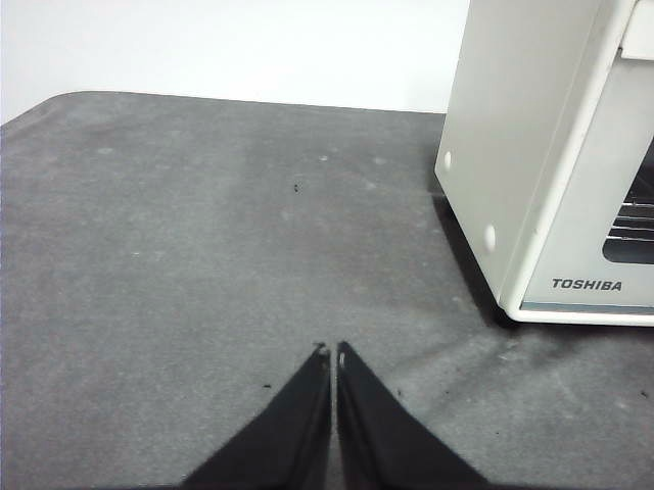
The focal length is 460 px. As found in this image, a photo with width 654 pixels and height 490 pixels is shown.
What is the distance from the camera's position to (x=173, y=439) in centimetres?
22.4

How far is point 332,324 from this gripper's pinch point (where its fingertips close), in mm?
176

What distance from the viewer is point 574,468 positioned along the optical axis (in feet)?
0.740

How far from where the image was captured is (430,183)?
486 millimetres

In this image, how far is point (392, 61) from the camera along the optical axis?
2.142 ft

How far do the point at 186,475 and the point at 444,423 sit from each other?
0.419ft

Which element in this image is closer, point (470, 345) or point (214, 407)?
point (214, 407)

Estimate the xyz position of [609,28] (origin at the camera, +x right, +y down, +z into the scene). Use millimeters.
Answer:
(112, -89, 189)

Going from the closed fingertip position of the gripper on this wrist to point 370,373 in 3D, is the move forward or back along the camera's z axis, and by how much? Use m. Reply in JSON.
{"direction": "back", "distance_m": 0.025}

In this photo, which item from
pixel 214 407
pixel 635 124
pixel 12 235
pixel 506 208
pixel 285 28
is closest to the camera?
pixel 635 124

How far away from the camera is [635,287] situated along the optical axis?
26.5cm

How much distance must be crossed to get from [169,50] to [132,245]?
396mm

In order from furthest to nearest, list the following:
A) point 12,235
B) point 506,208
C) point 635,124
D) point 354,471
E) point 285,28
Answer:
point 285,28 → point 12,235 → point 506,208 → point 635,124 → point 354,471

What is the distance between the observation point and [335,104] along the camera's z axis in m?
0.684

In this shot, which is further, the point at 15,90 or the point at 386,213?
the point at 15,90

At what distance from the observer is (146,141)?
0.527 m

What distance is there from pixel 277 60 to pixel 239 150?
0.198 metres

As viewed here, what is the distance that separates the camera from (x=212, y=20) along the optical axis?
620 mm

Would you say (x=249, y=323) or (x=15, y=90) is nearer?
(x=249, y=323)

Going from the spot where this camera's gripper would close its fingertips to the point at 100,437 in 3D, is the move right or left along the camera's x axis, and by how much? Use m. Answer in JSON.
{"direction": "left", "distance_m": 0.113}

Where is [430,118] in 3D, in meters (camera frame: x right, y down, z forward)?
(0.138, -0.182, 0.667)

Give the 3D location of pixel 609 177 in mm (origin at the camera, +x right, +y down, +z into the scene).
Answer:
(132, -33, 224)

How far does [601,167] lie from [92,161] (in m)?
0.452

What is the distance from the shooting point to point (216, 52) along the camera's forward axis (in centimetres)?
64.2

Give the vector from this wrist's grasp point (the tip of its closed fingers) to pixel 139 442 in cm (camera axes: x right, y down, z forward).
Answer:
(-9.4, 6.4, 9.8)

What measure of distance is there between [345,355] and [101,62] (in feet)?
2.258

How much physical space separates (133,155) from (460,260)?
0.353 m
